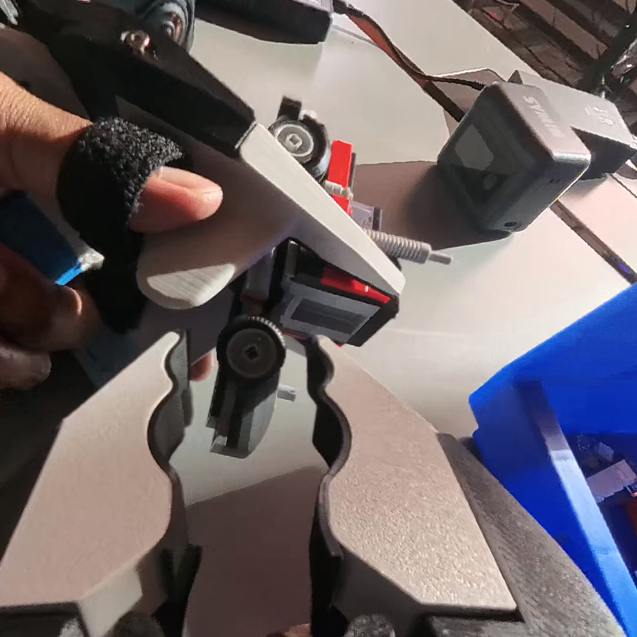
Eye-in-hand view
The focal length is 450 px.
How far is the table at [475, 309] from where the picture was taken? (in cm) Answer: 28.9 cm
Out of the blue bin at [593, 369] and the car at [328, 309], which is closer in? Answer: the car
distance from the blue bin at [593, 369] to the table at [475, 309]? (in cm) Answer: 9.5 cm
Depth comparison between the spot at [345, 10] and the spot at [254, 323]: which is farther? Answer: the spot at [345, 10]
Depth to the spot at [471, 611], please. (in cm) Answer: 6.2 cm
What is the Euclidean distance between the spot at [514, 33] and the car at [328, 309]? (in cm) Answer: 332.6 cm
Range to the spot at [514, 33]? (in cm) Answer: 293.9 cm
